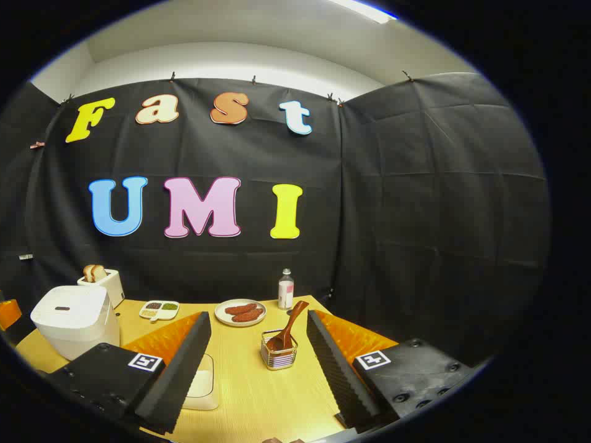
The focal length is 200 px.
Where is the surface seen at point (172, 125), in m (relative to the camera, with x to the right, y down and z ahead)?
(-0.580, -0.556, 0.731)

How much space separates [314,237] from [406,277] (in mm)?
584

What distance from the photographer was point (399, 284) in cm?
88.6

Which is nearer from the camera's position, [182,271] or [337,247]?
[182,271]

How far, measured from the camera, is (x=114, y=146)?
57.8 cm

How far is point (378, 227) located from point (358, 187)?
0.309 meters

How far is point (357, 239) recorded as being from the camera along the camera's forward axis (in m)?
1.145

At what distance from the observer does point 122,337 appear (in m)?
0.335

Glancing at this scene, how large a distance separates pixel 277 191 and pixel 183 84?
923mm

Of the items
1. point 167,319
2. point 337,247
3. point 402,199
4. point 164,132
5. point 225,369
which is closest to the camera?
point 225,369

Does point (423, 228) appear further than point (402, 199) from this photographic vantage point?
No

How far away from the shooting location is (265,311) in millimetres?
685

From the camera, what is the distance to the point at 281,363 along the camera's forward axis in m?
0.370

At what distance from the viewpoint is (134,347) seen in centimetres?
5.9

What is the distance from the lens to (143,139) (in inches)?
26.04

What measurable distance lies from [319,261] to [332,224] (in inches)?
10.60

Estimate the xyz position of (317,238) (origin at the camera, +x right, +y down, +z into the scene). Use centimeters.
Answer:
(13.0, 11.1, 115.4)

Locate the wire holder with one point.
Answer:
[279, 356]
